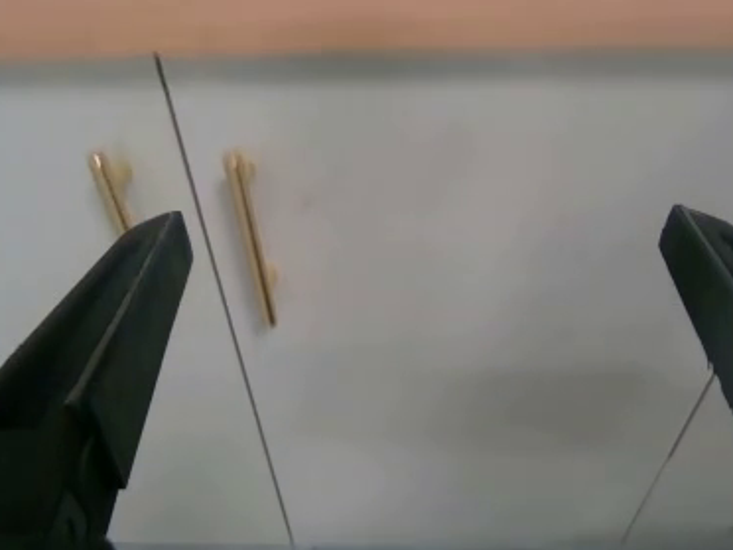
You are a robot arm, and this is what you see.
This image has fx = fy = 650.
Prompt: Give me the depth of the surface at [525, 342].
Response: I'd estimate 51.6 cm.

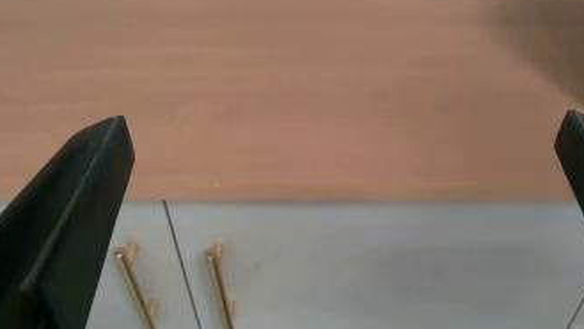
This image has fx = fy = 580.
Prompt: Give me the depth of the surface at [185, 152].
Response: I'd estimate 48.8 cm.

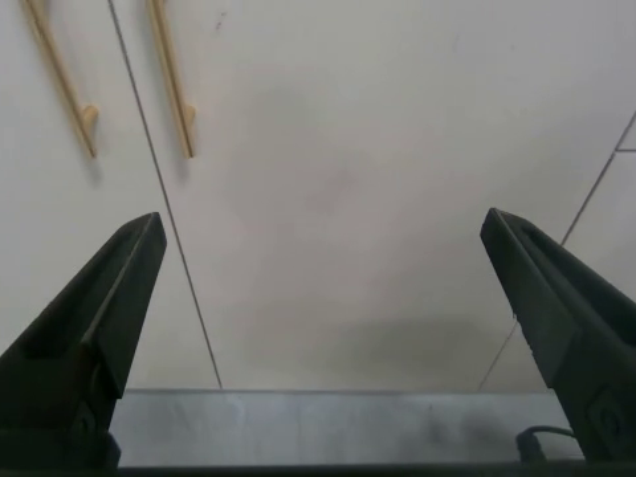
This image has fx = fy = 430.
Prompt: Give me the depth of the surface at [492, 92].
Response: I'd estimate 33.0 cm.

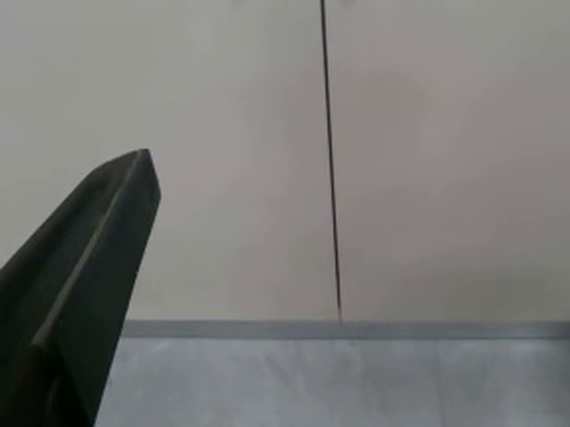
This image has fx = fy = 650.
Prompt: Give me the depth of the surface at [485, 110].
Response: I'd estimate 53.3 cm.

